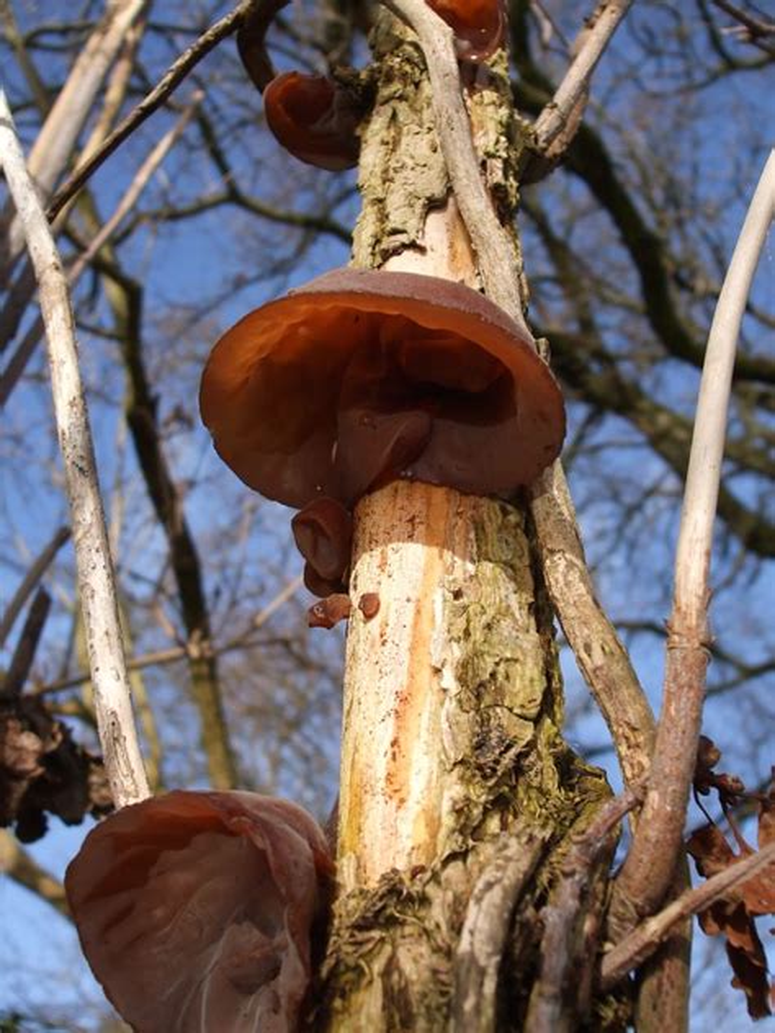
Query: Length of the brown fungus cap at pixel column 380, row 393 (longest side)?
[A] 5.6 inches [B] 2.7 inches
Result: [B]
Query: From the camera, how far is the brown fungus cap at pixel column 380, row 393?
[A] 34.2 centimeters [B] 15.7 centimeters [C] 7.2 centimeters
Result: [A]
